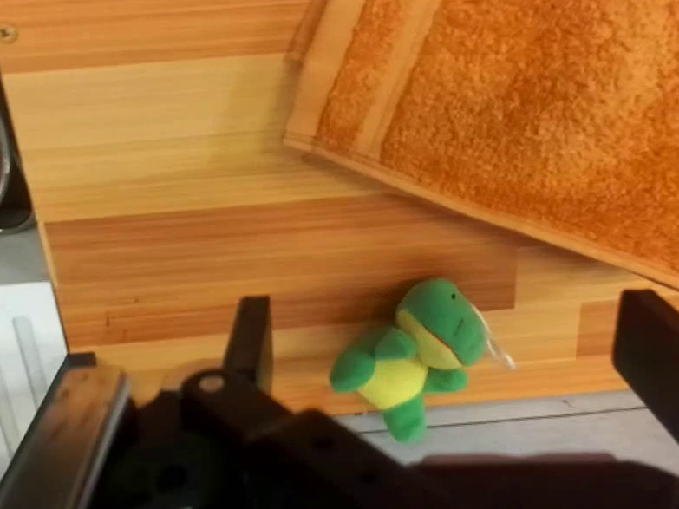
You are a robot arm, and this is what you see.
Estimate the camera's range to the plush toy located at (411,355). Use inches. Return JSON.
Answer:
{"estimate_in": 10.4}
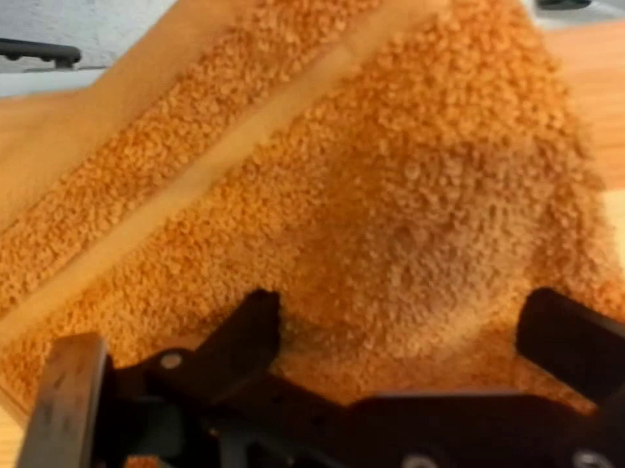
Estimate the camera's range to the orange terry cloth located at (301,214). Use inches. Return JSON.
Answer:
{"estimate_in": 5.2}
